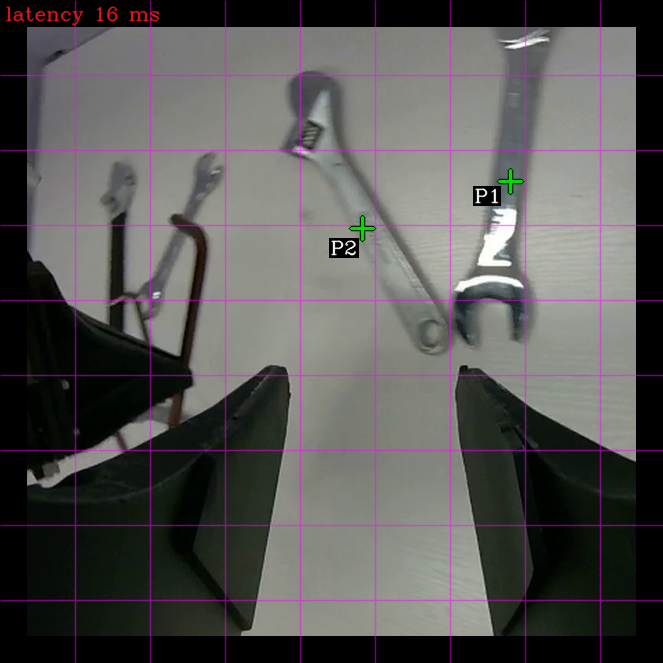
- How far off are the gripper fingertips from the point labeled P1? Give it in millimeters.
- 214 mm from the fingertips.
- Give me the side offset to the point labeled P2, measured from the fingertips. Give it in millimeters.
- 7 mm to the left.
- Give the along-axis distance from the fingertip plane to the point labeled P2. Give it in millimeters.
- Something like 205 mm.
